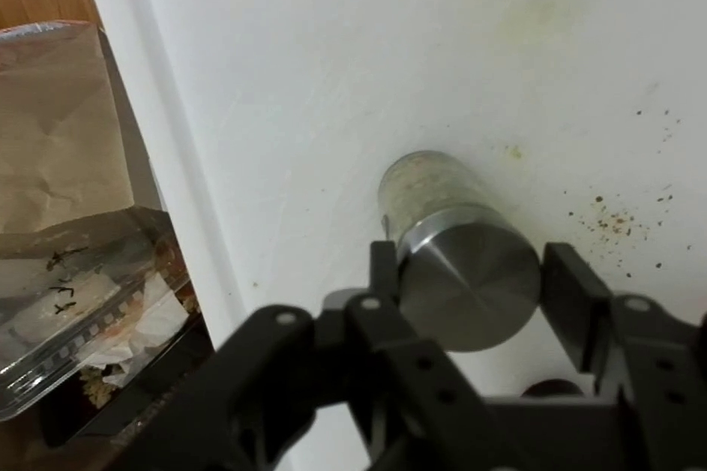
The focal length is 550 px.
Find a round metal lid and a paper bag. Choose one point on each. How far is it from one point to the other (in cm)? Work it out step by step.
Round metal lid: at (470, 271), depth ≈ 16.1 cm
Paper bag: at (4, 153), depth ≈ 40.0 cm
Difference across the image ≈ 30.0 cm
Depth difference = 40.0 - 16.1 = 23.9 cm
Total distance = √(difference across the image² + depth difference²) = √(30.0² + 23.9²) = 38.4 cm
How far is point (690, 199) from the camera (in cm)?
26.4
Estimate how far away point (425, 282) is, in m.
0.16
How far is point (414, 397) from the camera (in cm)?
8.7
